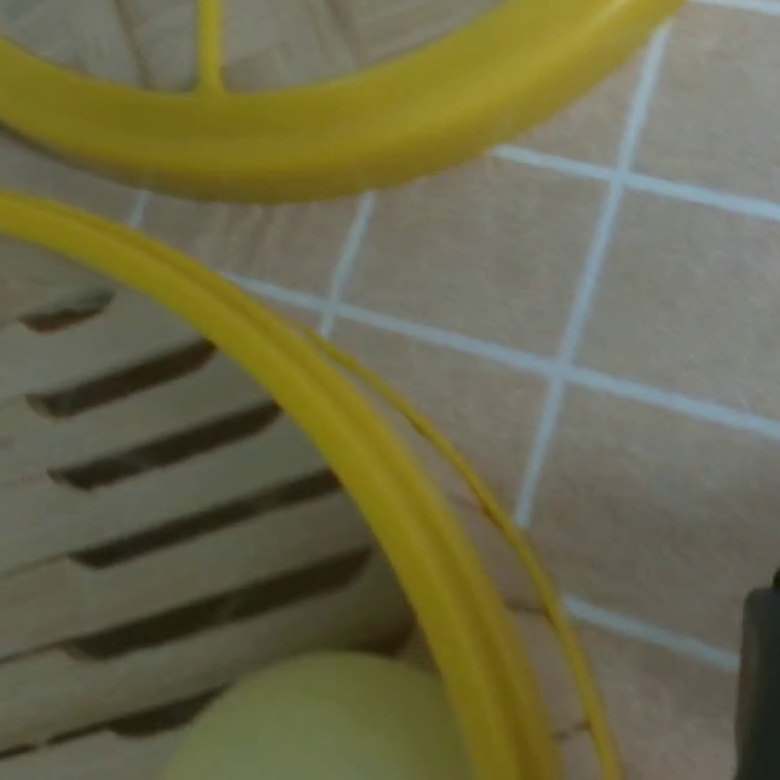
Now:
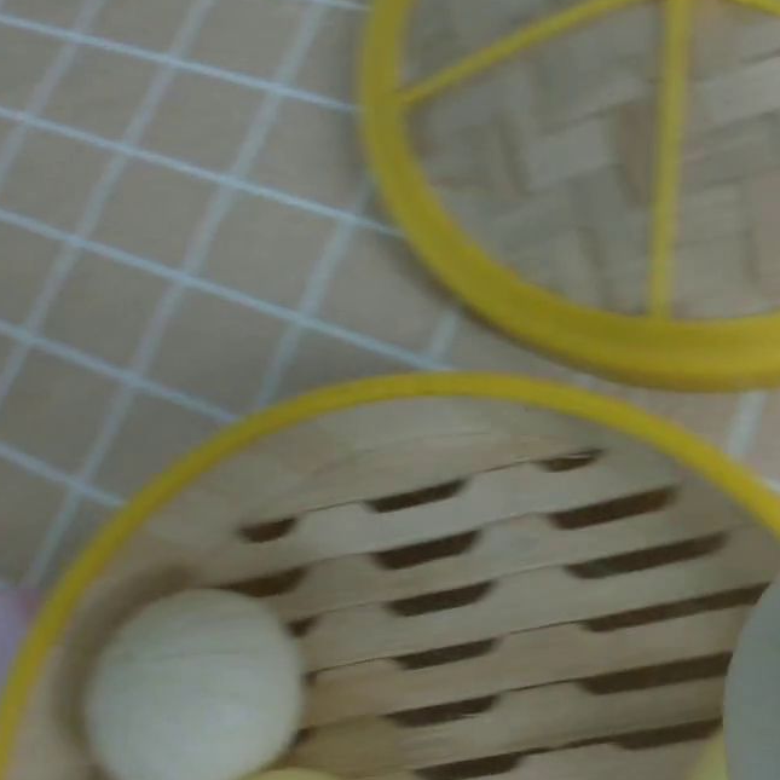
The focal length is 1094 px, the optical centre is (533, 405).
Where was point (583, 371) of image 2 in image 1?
[135, 193]
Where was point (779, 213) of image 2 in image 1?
out of view
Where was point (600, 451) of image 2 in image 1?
[109, 295]
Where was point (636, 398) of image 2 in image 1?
[208, 223]
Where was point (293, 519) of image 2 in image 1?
out of view
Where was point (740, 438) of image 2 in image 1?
[347, 265]
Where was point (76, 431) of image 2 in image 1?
out of view
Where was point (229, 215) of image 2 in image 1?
out of view
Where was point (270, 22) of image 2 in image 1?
out of view
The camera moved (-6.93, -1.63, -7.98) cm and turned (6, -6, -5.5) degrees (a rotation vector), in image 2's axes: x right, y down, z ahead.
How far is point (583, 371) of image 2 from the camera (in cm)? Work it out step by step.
Same point in image 1: (135, 193)
Lens distortion: small
Without the rotation = (135, 193) rotated by (-6, 6, 5.5) degrees = (281, 285)
Shift in x = 281 - 583 = -302 px
Pixels from centre = 281 - 533 = -252 px
Depth = (focal length * move right - pixels from centre * move ahead) / shift = (1094 * (-6.93) - (-252) * (-7.98)) / (-302) = (-7581.42 - 2010.96) / (-302) = -9592.38 / (-302) = 31.8 cm
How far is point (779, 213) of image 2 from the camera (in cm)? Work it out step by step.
Same point in image 1: out of view, so can't triangulate
Depth by eye: about 29.6 cm
